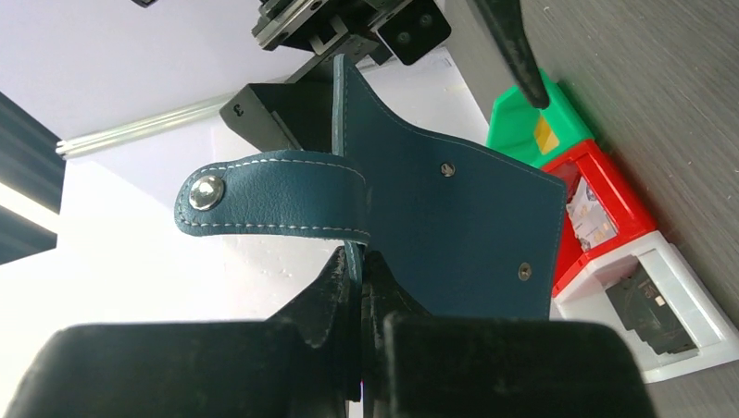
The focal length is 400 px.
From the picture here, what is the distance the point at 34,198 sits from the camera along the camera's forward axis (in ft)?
7.902

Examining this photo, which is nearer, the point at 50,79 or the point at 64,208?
the point at 50,79

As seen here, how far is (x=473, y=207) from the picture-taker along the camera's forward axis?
172mm

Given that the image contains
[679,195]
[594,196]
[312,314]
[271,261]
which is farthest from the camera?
[271,261]

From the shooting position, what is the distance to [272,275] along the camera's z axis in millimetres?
764

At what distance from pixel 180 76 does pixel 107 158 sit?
0.952ft

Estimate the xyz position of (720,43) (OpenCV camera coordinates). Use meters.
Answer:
(0.262, -0.124, 0.300)

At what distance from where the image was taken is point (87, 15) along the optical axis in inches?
27.60

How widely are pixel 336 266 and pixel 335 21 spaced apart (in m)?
0.137

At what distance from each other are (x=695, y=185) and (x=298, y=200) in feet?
1.321

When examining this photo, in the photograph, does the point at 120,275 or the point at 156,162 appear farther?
the point at 156,162

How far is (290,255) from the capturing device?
775 millimetres

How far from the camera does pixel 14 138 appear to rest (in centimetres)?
232.1

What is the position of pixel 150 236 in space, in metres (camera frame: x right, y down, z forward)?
(-0.466, 0.058, 0.839)

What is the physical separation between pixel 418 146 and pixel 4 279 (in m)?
1.111

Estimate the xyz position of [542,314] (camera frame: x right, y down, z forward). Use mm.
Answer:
(83, 51, 192)

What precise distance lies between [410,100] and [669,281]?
633mm

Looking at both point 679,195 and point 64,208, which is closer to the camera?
point 679,195

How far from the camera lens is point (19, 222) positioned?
235.0 cm

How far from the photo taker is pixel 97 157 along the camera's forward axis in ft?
3.124

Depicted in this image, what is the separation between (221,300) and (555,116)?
0.642 m

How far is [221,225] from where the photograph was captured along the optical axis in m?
0.097

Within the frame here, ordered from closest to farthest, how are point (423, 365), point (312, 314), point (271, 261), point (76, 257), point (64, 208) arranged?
1. point (423, 365)
2. point (312, 314)
3. point (271, 261)
4. point (76, 257)
5. point (64, 208)
